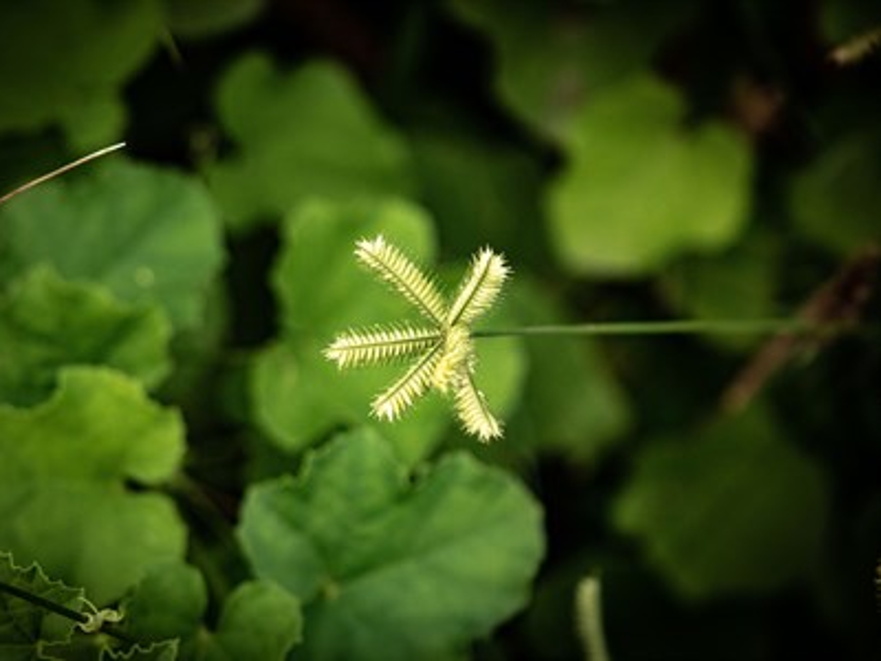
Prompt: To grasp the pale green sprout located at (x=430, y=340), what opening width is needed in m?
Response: about 0.037 meters

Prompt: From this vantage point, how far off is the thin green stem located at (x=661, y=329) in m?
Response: about 0.305 meters

